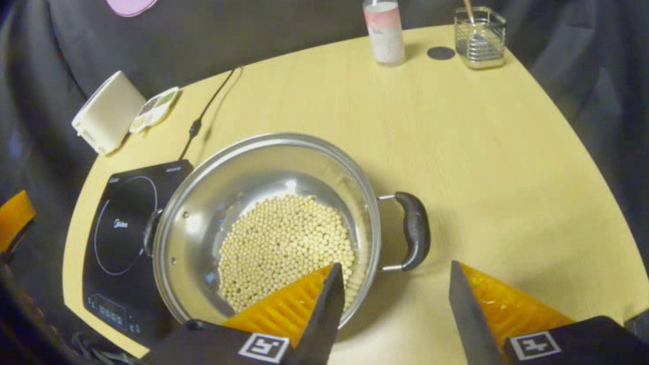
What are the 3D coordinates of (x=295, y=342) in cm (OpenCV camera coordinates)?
(-1.4, 6.2, 8.3)

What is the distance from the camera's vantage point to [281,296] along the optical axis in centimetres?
11.7

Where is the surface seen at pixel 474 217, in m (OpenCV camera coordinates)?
(0.164, 0.048, 0.279)

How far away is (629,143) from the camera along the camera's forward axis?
1.420ft

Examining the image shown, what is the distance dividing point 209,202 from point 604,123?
1009 millimetres

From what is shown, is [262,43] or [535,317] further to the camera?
[262,43]

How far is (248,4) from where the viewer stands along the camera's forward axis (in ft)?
1.707

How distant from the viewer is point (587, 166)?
245mm

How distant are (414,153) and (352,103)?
0.161m

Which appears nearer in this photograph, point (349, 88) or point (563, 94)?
point (349, 88)

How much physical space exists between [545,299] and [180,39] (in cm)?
92.6

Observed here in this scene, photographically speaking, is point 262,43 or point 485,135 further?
point 262,43

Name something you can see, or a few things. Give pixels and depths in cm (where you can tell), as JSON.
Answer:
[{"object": "bottle", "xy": [383, 20], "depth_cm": 40.7}, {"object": "glass jar", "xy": [481, 35]}, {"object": "cooktop", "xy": [123, 231]}]

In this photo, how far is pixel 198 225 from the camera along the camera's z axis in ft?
1.160

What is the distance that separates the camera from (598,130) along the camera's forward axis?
0.544 metres

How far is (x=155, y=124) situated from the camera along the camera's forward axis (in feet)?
2.099

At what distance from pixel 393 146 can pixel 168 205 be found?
1.038ft

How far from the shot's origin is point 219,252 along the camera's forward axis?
36.2 centimetres
